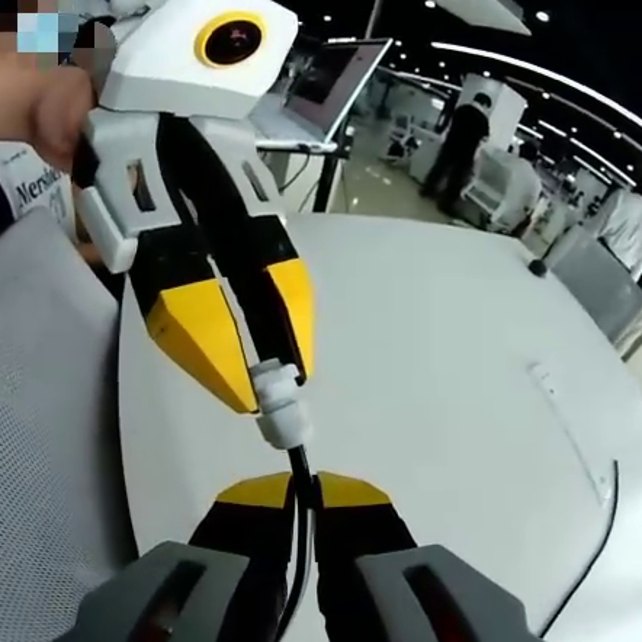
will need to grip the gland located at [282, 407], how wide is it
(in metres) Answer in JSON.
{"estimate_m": 0.015}
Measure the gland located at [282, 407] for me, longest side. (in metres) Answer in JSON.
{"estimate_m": 0.033}
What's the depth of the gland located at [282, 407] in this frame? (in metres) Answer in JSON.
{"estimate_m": 0.104}
